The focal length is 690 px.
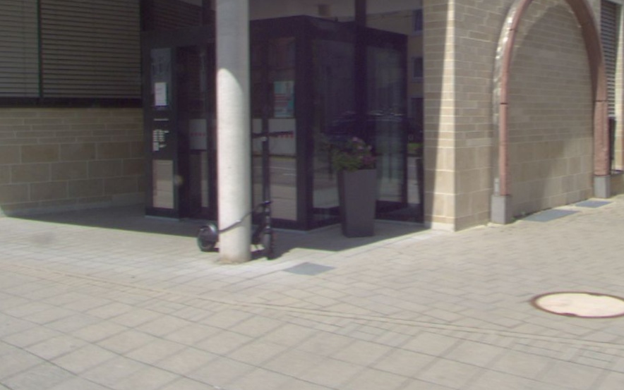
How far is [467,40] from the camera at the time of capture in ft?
26.9

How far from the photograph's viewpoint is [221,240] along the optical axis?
679cm

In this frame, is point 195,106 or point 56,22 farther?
point 56,22

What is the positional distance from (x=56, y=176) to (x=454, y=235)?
20.5 feet

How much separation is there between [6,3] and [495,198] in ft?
24.3

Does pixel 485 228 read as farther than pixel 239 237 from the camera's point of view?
Yes

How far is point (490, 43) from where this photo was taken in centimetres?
857

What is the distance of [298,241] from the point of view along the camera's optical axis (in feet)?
25.3

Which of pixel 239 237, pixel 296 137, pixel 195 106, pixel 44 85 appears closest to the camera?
pixel 239 237

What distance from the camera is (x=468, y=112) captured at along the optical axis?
8.27m

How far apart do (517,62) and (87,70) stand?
6528 millimetres

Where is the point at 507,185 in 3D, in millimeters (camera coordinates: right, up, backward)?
(2509, 110, -8655)

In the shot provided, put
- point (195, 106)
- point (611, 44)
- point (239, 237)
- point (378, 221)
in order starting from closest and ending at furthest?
point (239, 237) → point (378, 221) → point (195, 106) → point (611, 44)

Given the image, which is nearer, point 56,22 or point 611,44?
point 56,22

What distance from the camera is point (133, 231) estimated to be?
8.69 meters

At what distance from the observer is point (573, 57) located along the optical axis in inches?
411

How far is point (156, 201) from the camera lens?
11.6m

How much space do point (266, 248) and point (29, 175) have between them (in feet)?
17.5

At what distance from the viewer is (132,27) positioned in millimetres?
11358

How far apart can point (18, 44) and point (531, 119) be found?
294 inches

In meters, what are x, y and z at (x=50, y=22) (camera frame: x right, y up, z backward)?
(-3.85, 2.49, -10.65)

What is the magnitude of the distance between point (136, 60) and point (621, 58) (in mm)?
8517

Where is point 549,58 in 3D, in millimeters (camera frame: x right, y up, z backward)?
(3526, 1935, -9850)
